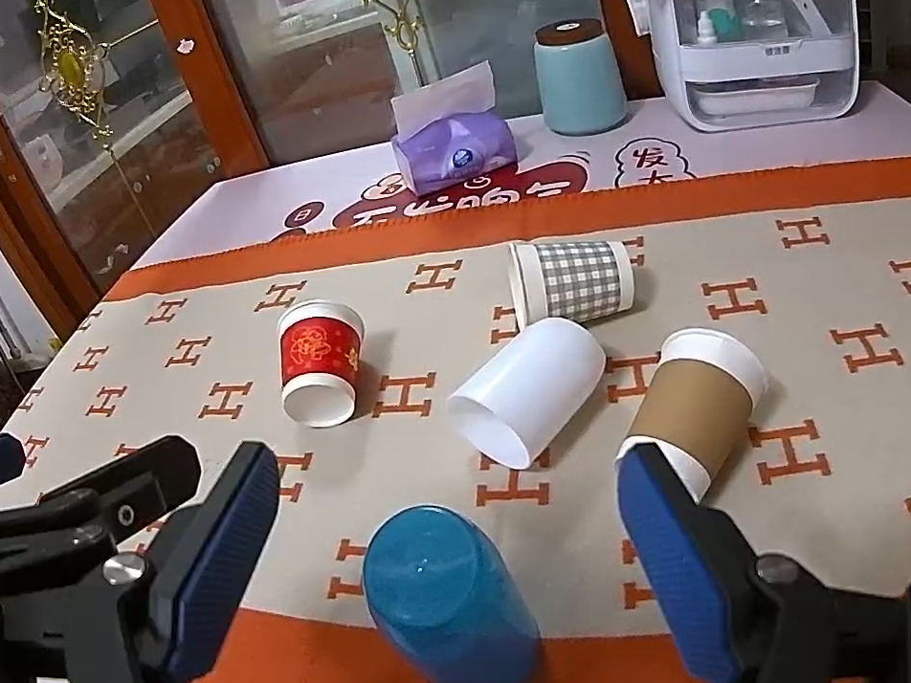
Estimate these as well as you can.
If the red cup located at (x=320, y=360) and the white cup located at (x=528, y=388) got mixed up and traded places, where would the red cup located at (x=320, y=360) sit relative to the white cup located at (x=528, y=388) afterward, right or left?
right
In this frame rotated by 180 degrees, is the red cup located at (x=320, y=360) to the right or left of the checked cup located at (x=571, y=280)?
right
To bring the brown paper cup located at (x=698, y=403) toward the white cup located at (x=528, y=388), should the gripper drag it rightward in the image?
no
Where would you grab the brown paper cup located at (x=698, y=403), its left or right side, to pull it in toward the middle of the image?
left
If a function returns true when its first argument is farther from the camera, does `check(the checked cup located at (x=571, y=280), the blue plastic cup located at (x=452, y=604))` return true?
yes
Measuring in pixels up from the bottom edge of the photo, is the checked cup located at (x=571, y=280) at a lesser height than the blue plastic cup located at (x=452, y=604)?
no
